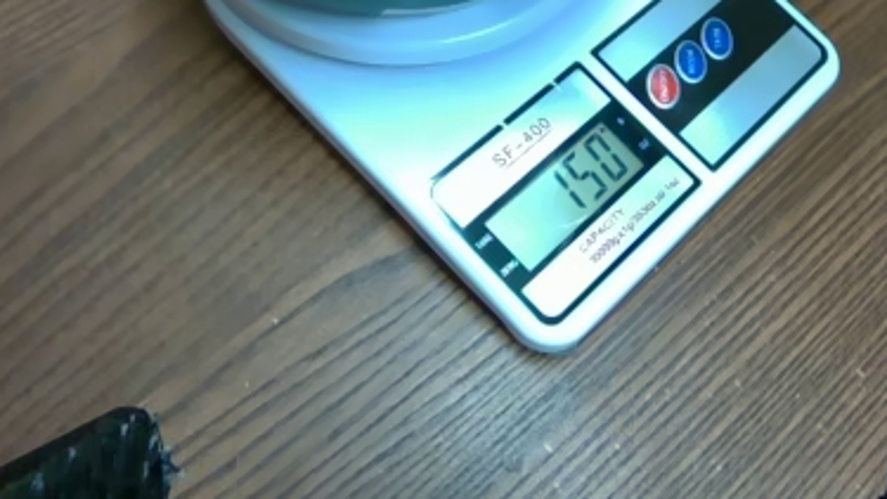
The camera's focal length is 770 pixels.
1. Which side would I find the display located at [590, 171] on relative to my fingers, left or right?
Right.
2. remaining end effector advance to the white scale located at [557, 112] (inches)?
6.1in.
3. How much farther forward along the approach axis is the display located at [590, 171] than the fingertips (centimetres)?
14.2cm.
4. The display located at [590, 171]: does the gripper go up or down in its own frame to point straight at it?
Down.
